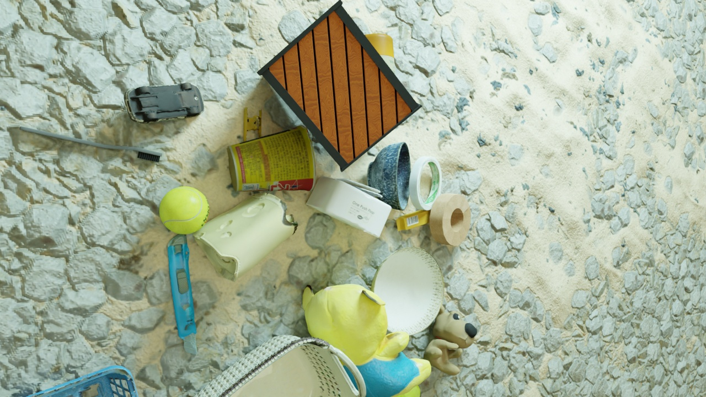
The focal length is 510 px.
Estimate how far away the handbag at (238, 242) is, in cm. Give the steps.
Edges: (209, 260), (285, 204)
Physical size ≈ 13.3 cm
Size in pixels = √((285 - 209)² + (260 - 204)²) = 94 px
Distance from the camera = focal length × physical size / size in pixels = 510 × 13.3 / 94 = 72.2 cm
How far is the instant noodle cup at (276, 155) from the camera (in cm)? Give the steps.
Edges: (228, 158), (314, 158)
Physical size ≈ 12.5 cm
Size in pixels = 314 - 228 = 86 px
Distance from the camera = focal length × physical size / size in pixels = 510 × 12.5 / 86 = 74.1 cm
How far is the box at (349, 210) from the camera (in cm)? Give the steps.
Edges: (314, 185), (388, 218)
Physical size ≈ 12.7 cm
Size in pixels = √((388 - 314)² + (218 - 185)²) = 81 px
Distance from the camera = focal length × physical size / size in pixels = 510 × 12.7 / 81 = 80.0 cm
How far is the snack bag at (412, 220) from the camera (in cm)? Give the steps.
Edges: (396, 225), (429, 215)
Physical size ≈ 6.2 cm
Size in pixels = √((429 - 396)² + (225 - 215)²) = 34 px
Distance from the camera = focal length × physical size / size in pixels = 510 × 6.2 / 34 = 93.0 cm
